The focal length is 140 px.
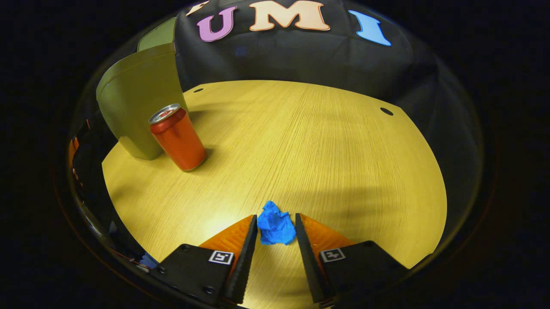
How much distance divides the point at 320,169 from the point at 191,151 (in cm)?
18.9

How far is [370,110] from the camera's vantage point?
0.332m

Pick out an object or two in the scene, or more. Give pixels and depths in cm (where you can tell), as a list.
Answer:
- blue crumpled paper [276,225]: 13.6 cm
- wooden table [322,141]: 23.2 cm
- can [178,137]: 14.8 cm
- bin [137,103]

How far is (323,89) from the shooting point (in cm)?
42.7

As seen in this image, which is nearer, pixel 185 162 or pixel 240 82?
pixel 185 162

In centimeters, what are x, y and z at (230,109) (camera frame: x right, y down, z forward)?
(-11.2, -17.5, 32.9)

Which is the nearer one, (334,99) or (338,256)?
(338,256)

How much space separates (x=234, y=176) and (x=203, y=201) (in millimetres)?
60

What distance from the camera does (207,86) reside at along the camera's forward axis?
555mm

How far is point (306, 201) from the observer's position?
0.538ft

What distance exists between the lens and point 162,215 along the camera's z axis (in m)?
0.151

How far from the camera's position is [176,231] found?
136 millimetres

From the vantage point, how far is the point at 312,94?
0.389 metres

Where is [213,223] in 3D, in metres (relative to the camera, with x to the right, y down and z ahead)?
(-0.072, 0.075, 0.147)

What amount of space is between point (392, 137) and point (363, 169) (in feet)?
0.612

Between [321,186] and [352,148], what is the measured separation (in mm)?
112

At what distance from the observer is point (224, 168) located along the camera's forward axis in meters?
0.203
